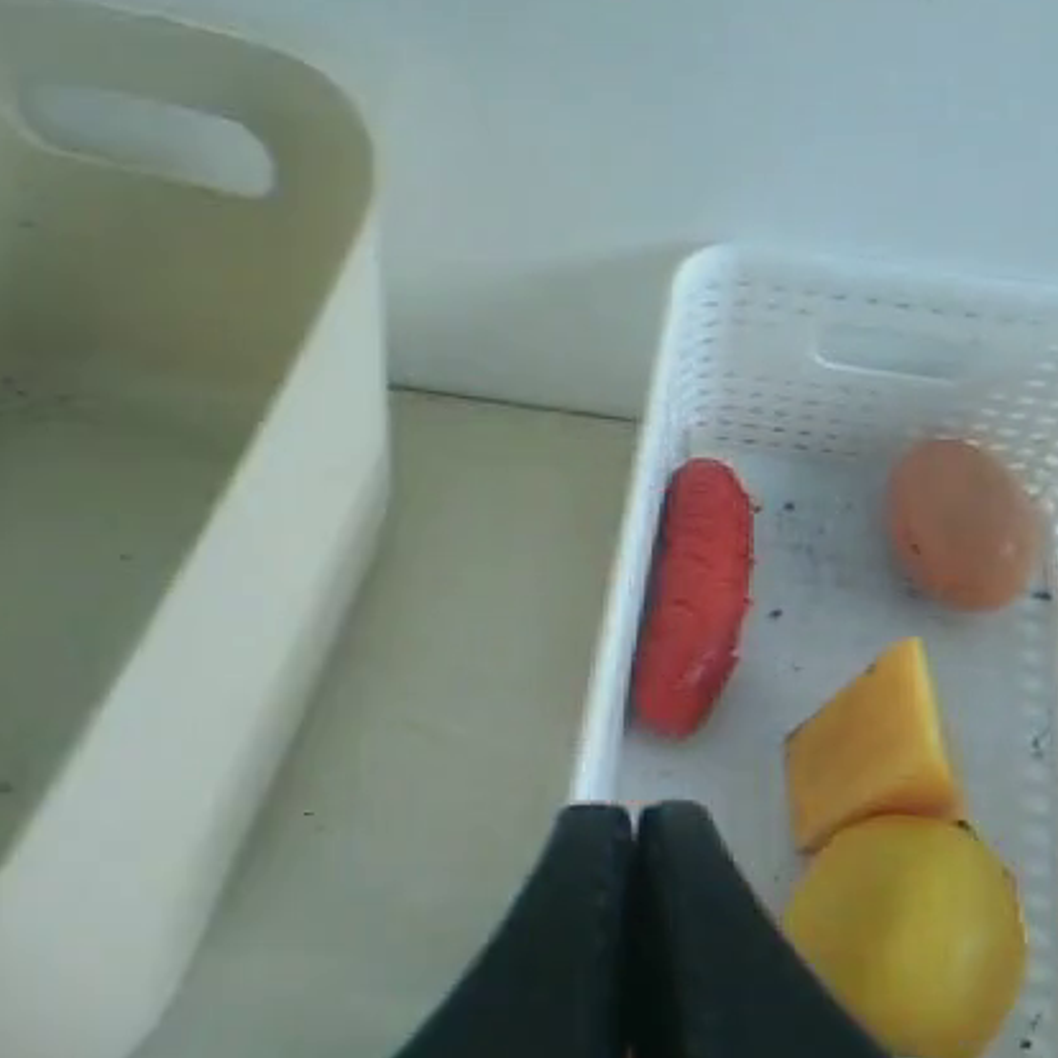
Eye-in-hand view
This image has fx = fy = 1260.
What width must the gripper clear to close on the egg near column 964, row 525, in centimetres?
4.4 centimetres
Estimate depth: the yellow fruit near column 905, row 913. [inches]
11.4 inches
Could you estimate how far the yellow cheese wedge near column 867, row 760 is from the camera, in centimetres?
32.1 centimetres
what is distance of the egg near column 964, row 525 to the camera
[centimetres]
37.7 centimetres
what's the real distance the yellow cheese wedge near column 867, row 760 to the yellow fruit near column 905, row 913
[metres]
0.043 metres
